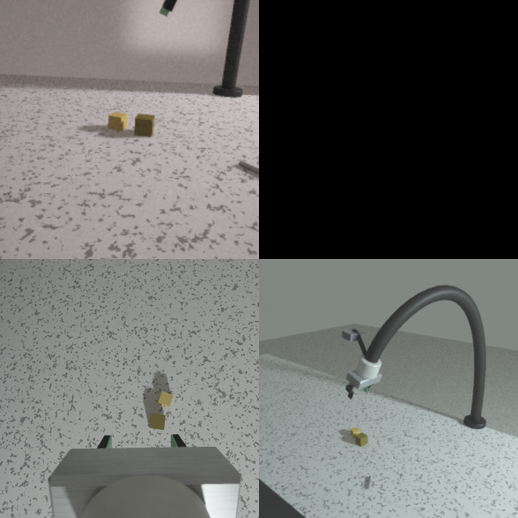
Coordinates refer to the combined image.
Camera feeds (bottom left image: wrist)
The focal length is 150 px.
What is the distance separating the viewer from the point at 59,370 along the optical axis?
0.43m

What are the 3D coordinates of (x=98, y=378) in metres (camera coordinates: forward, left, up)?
(0.413, 0.080, 0.027)

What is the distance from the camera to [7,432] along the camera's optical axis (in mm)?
410

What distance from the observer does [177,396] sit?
14.95 inches

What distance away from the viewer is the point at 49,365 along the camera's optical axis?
17.19 inches

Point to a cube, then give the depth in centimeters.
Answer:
[157, 421], 34.1 centimeters

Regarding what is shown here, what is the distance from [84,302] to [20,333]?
20.8 cm

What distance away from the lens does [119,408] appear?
39.0 cm

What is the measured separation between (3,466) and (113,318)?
47.3 centimetres

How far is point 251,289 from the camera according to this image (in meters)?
0.42

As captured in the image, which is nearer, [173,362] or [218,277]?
[173,362]

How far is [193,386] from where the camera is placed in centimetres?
38.0

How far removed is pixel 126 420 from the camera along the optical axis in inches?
15.04

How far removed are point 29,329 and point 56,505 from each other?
1.704 ft

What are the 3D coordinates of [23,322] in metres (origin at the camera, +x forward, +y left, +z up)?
(0.476, 0.313, 0.198)
